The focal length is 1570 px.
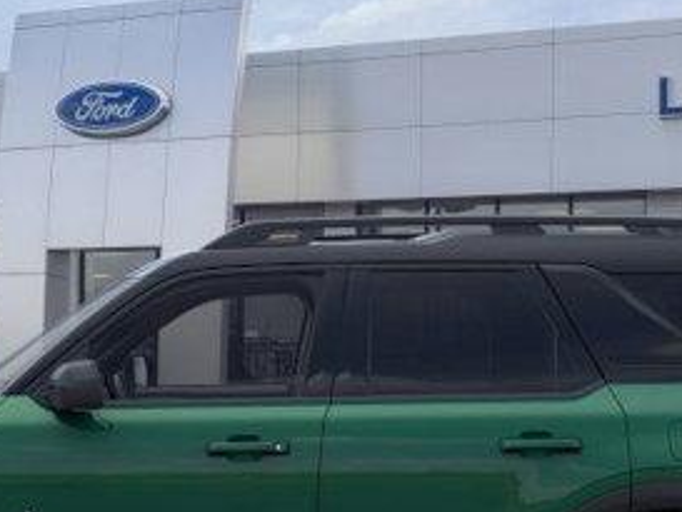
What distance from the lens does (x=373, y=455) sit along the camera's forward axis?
520cm

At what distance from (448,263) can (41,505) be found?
1648mm

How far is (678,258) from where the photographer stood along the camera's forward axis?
5.58m

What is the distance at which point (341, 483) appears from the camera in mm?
5178

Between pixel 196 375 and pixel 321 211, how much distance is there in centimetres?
2134

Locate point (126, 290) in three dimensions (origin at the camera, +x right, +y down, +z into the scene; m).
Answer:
(-0.75, 0.12, 5.47)

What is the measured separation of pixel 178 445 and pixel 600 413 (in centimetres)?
143

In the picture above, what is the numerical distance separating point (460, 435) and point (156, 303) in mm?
1153

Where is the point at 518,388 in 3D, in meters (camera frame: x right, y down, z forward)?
(0.61, 0.45, 5.38)

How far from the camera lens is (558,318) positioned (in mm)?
5494

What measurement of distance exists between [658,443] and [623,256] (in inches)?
27.4

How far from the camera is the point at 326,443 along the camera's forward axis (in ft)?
17.1

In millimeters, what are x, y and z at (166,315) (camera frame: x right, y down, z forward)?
(-611, 209, 5453)

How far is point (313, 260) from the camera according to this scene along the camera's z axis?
5.54 m

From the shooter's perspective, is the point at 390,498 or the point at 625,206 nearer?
the point at 390,498

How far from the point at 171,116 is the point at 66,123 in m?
1.90

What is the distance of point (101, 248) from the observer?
25454 mm

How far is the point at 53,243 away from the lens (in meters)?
25.6

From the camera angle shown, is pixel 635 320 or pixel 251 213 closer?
pixel 635 320

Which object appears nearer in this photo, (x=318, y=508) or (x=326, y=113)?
(x=318, y=508)

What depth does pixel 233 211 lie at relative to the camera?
85.6 feet
